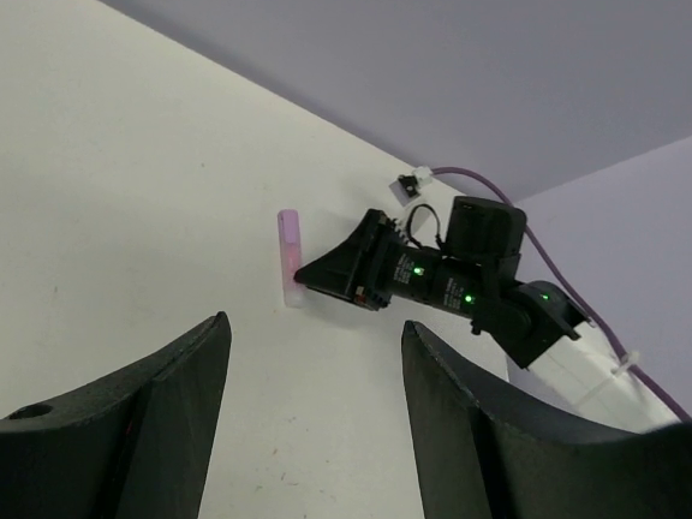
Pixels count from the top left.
<question>Checking: how far is pixel (536, 189) from my camera right now, in metres?</question>
<answer>0.928</answer>
<question>camera to pixel (233, 117) distance pls
Give it in metres.</question>
<answer>0.571</answer>
<question>How much extra distance from the camera does pixel (567, 355) have compared with pixel (58, 487), in metres?</question>
<answer>0.350</answer>
<question>how far away is pixel (393, 314) from the camera in this shot
Give it in metres.</question>
<answer>0.678</answer>
<question>Is pixel (206, 344) at less than 0.28 metres from the camera? Reply YES or NO.</question>
<answer>YES.</answer>
